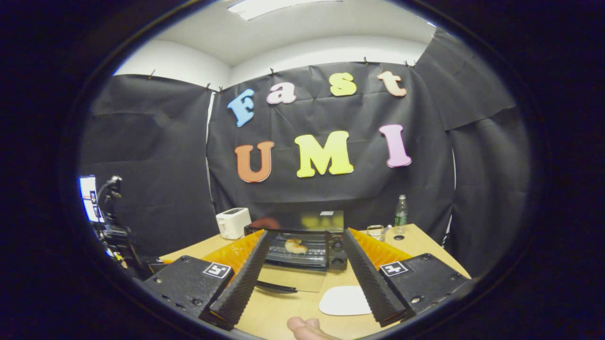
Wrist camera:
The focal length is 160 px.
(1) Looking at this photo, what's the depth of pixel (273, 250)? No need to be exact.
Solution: 51 cm
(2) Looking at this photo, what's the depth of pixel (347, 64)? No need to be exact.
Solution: 95 cm
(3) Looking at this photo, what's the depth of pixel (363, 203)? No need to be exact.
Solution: 87 cm
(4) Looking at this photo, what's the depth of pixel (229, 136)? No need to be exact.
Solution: 116 cm
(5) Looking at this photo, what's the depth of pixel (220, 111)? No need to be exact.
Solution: 119 cm
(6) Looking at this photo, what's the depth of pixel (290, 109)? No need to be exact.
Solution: 104 cm
